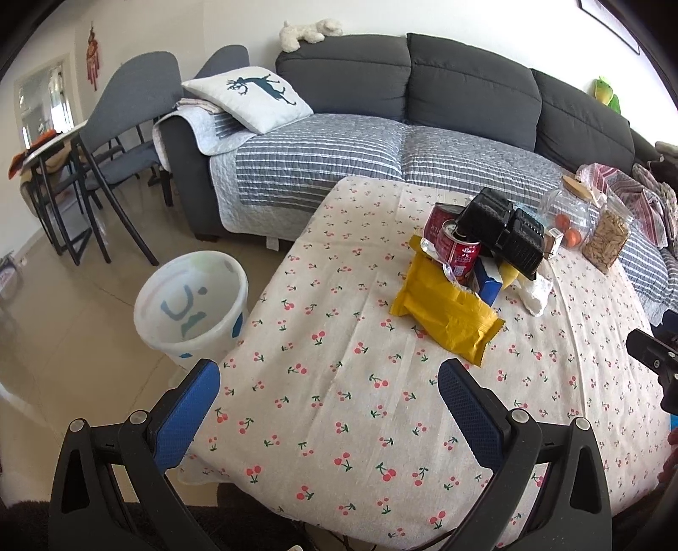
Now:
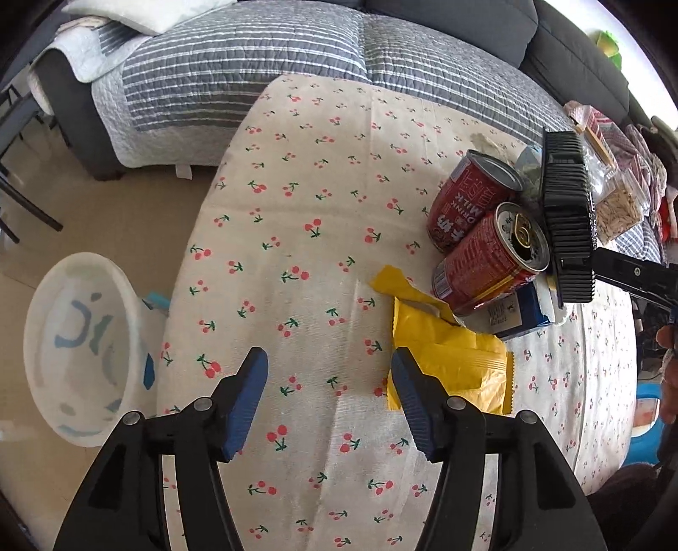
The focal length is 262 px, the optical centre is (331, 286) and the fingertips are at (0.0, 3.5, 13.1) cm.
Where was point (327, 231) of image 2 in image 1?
[364, 253]
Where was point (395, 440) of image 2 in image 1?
[392, 353]
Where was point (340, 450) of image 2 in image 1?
[354, 351]
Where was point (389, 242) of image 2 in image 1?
[398, 259]
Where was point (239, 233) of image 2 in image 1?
[316, 252]
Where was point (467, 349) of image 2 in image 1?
[450, 300]
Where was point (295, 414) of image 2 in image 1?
[331, 326]
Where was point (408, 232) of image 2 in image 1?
[411, 256]
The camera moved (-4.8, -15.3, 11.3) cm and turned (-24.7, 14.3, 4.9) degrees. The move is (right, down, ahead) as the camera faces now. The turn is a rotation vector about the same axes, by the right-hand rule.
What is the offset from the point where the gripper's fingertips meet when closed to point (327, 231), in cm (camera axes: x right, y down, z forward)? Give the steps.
Same point in image 1: (364, 253)
Lens distortion: small
Corrected for the turn = (364, 253) rotated by (24.7, -14.3, -4.9) degrees = (288, 122)
Shift in y = 122 − 231 = -109 px
Pixels from centre = 122 − 286 = -164 px
Depth = (focal length × move down − pixels from centre × move ahead) / shift = (262 × (-15.3) − (-164) × 11.3) / (-109) = (-4008.6 − (-1853.2)) / (-109) = -2155.4 / (-109) = 19.8 cm
Right of the camera = (x − centre x) × depth / focal length = (327 − 331) × 19.8 / 262 = -0.3 cm
Down from the camera = (y − centre y) × depth / focal length = (231 − 286) × 19.8 / 262 = -4.2 cm
Offset = (right, down, depth) − fingertips = (-0.3, -4.2, 19.8) − (0.0, 3.5, 13.1) = (-0.3, -7.7, 6.7) cm
Between the fingers? no
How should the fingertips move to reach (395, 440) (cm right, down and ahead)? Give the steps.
Same point in image 1: (392, 353)
Lens distortion: too large to triangulate
Depth by eye ≈ 15.0 cm
Right of the camera ≈ 4.2 cm
Down from the camera ≈ 10.3 cm
Offset = (right, down, depth) − fingertips = (4.2, 10.3, 15.0) − (0.0, 3.5, 13.1) = (4.2, 6.8, 1.9) cm
Between the fingers? no
